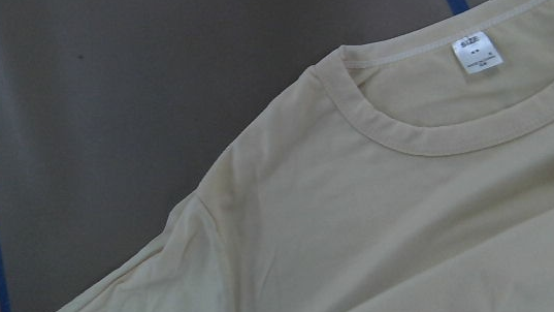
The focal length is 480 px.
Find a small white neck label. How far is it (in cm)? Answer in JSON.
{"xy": [476, 52], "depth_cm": 28.8}
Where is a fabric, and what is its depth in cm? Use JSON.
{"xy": [395, 224], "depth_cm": 28.4}
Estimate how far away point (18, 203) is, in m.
0.39
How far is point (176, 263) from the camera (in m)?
0.32
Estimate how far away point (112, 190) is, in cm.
36.4
